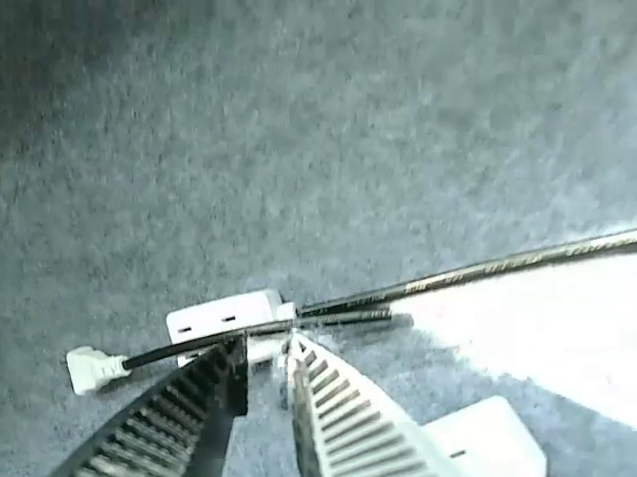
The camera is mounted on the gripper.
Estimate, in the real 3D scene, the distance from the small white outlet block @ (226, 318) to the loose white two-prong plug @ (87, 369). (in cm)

8.4 centimeters.

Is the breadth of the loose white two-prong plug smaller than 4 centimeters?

Yes.

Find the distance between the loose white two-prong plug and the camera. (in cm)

24.9 centimeters.

